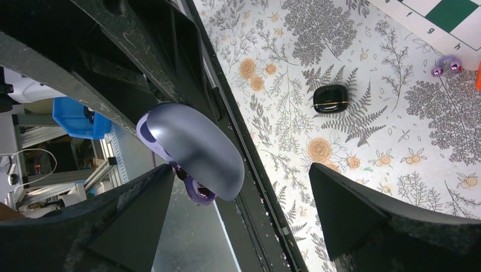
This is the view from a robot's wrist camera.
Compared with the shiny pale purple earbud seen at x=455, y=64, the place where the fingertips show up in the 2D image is lower.
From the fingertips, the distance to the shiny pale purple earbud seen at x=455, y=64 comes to 313 millimetres.
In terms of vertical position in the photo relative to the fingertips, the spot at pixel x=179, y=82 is further up.
